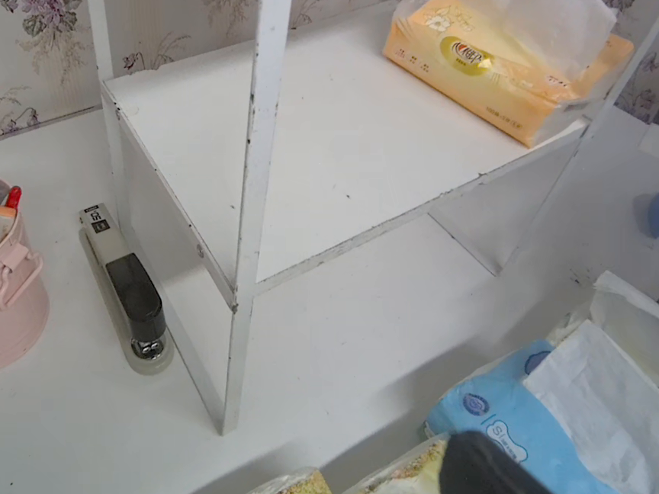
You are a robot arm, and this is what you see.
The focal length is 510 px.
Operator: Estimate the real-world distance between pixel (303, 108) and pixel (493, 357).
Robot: 24.8 centimeters.
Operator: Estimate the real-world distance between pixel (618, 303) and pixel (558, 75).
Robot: 15.5 centimeters.
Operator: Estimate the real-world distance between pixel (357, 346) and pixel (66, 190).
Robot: 31.3 centimeters.
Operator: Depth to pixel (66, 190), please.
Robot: 48.1 centimeters.
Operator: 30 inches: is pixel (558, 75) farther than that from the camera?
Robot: No.
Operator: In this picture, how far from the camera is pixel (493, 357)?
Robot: 47.2 centimeters.
